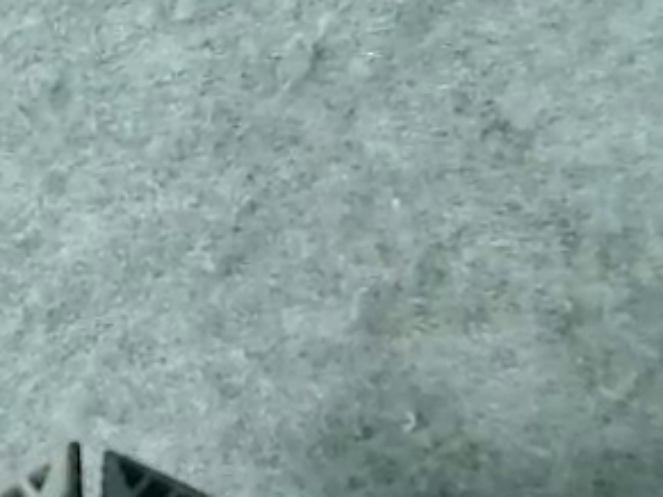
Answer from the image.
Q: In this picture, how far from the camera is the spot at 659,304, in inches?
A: approx. 7.8 inches
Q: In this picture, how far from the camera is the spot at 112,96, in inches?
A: approx. 10.2 inches
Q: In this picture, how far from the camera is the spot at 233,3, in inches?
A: approx. 10.6 inches
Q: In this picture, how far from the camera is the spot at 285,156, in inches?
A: approx. 9.3 inches
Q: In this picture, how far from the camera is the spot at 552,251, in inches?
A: approx. 8.2 inches
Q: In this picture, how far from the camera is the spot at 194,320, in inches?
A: approx. 8.5 inches
